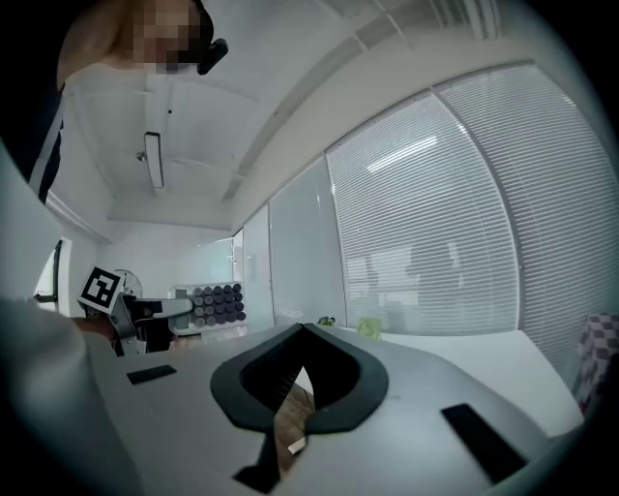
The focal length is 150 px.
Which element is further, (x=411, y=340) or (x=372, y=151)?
(x=372, y=151)

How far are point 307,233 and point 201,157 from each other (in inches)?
94.48

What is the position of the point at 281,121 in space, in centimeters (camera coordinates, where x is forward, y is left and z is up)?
(174.6, 41.7, 191.0)

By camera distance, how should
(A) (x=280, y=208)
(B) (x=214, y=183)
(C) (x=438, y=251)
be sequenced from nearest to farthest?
1. (C) (x=438, y=251)
2. (A) (x=280, y=208)
3. (B) (x=214, y=183)

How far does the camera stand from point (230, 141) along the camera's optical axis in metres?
1.83

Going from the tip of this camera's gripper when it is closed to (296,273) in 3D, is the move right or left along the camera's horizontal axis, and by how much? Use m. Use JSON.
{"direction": "left", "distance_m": 0.127}

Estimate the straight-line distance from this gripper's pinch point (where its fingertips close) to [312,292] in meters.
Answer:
1.20

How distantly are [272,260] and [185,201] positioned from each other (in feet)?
9.05

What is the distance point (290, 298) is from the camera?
148.5 centimetres

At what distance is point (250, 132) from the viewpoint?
1749mm

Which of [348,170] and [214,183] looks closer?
[348,170]

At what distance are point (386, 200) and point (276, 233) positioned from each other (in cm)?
128.0

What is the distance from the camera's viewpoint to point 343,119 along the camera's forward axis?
104.8cm

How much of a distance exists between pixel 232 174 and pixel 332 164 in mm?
2331

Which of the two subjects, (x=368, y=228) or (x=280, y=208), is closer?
(x=368, y=228)

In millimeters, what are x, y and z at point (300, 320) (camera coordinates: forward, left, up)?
(1361, 95, -697)

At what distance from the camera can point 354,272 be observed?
99.0cm

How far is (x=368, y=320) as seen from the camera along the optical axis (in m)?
0.68

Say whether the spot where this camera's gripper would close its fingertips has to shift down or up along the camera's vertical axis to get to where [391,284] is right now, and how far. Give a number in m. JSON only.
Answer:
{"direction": "down", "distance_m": 0.155}

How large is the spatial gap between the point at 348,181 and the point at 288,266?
3.292 ft

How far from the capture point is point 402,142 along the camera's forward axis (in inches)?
28.83

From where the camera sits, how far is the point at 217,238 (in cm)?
297.8

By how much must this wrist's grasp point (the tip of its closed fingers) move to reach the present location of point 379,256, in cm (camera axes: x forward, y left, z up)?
(76.0, -44.5, 1.2)

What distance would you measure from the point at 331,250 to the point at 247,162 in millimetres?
2508

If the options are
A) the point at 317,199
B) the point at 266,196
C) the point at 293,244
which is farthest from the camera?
the point at 266,196

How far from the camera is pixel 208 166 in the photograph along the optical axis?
2105mm

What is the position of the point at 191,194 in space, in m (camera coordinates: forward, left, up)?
(2.729, 2.737, 1.289)
